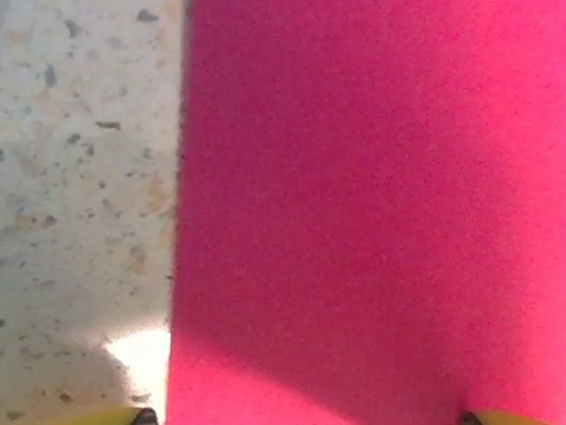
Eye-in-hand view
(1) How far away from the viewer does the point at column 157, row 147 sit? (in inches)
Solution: It's roughly 3 inches from the lens.
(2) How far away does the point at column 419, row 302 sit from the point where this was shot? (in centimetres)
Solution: I'd say 12 centimetres.
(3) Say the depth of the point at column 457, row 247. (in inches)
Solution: Close to 5 inches.
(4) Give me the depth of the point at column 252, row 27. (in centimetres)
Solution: Looks like 9 centimetres.
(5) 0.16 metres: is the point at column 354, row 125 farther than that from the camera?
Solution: no
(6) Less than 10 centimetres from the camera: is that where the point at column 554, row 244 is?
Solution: no
